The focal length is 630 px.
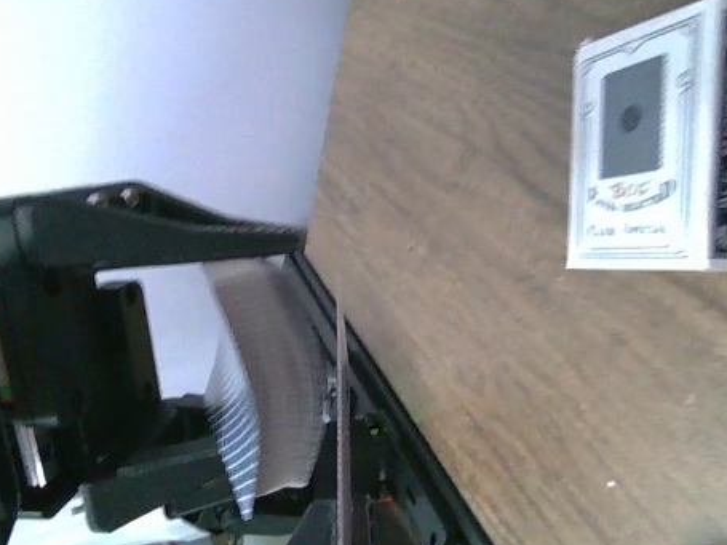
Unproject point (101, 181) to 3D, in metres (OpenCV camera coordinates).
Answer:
(-0.248, -0.086, 0.586)

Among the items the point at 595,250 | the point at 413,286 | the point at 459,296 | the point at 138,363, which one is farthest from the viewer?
the point at 413,286

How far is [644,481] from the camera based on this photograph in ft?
0.81

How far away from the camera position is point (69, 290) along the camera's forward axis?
0.19 metres

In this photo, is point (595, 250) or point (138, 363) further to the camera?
point (595, 250)

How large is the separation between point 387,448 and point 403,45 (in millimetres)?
282

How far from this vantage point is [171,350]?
70.1 centimetres

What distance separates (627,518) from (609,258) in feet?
0.36

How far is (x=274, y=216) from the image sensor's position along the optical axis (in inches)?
26.39

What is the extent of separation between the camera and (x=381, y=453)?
1.418 ft

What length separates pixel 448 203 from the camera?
15.30 inches

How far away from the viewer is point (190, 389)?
730 millimetres

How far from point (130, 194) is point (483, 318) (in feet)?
0.70

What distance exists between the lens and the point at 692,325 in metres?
0.23

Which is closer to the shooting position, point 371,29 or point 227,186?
point 371,29

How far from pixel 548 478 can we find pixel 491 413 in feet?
0.17

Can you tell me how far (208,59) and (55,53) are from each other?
0.13 meters

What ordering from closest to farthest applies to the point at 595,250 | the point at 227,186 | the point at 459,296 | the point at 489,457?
the point at 595,250 < the point at 489,457 < the point at 459,296 < the point at 227,186

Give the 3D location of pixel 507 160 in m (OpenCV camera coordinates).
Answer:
(0.076, -0.059, 0.336)

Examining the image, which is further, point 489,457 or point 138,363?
point 489,457

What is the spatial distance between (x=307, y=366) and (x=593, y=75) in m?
0.17

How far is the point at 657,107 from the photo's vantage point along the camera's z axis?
226 millimetres

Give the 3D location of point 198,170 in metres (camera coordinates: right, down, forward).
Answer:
(-0.163, -0.100, 0.616)
